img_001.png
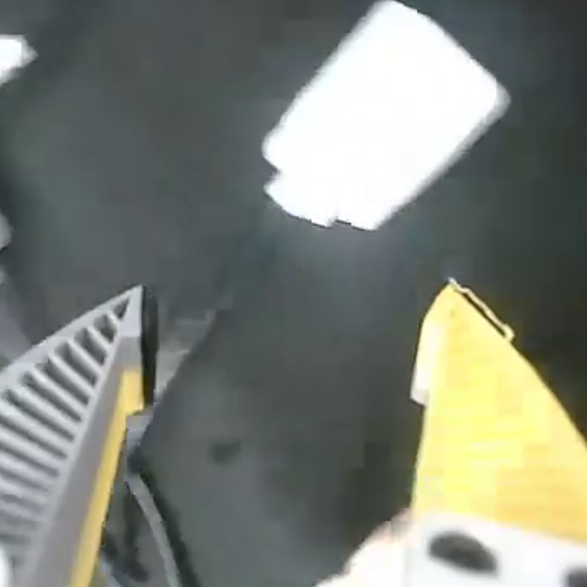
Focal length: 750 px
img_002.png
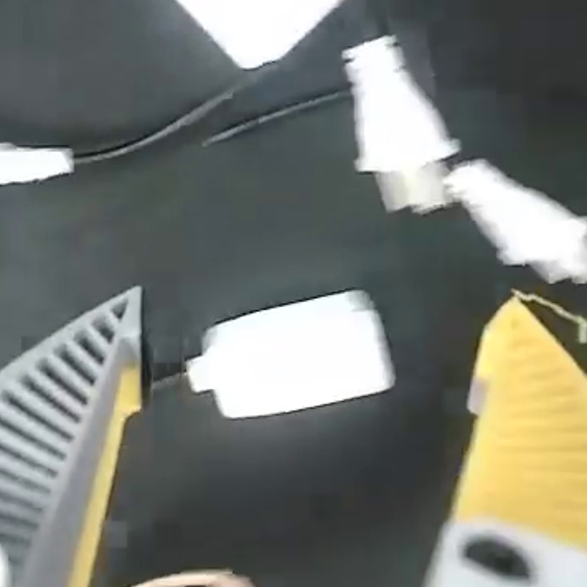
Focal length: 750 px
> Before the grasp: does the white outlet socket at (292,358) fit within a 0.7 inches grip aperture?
Nope
